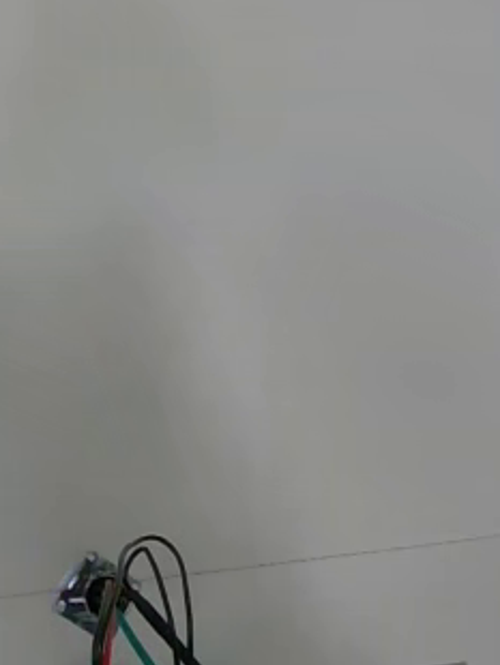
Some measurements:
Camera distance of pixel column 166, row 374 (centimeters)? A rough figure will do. Approximately 55 cm.
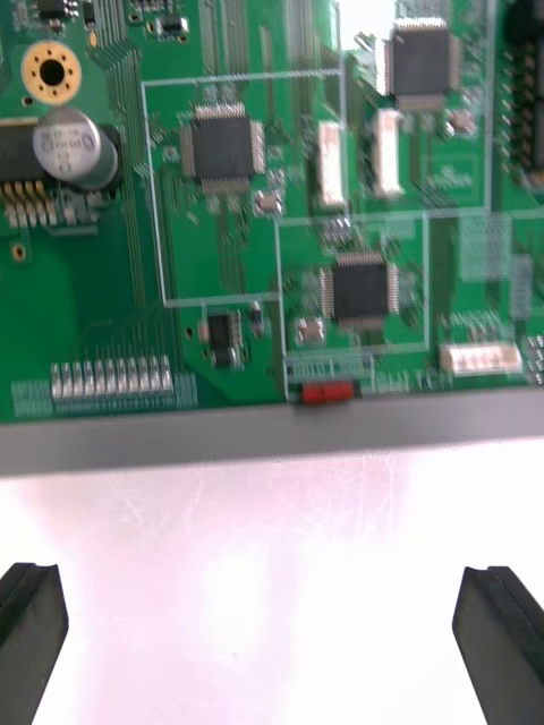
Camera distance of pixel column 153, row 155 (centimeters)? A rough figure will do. Approximately 7 cm.
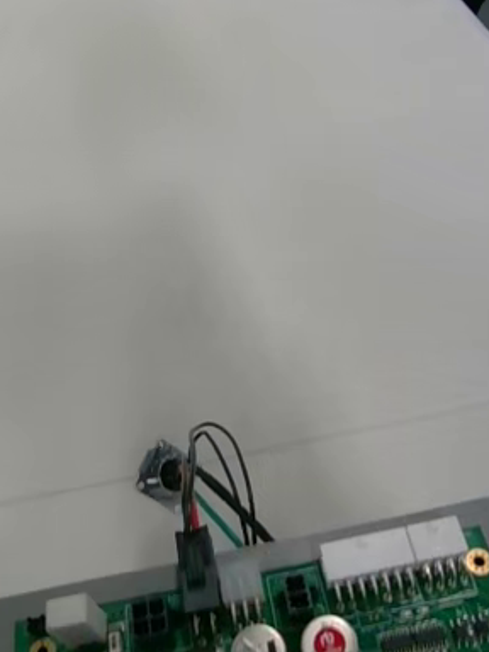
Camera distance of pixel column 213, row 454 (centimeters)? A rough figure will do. Approximately 45 cm.
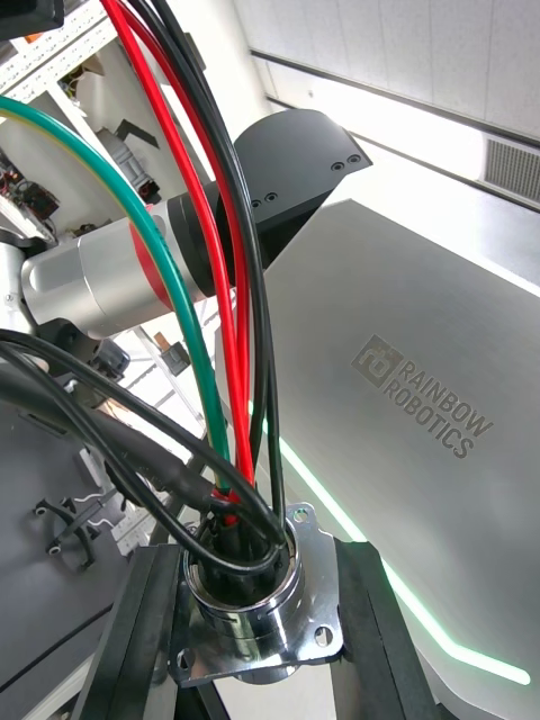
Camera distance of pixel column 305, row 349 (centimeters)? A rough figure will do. Approximately 21 cm.
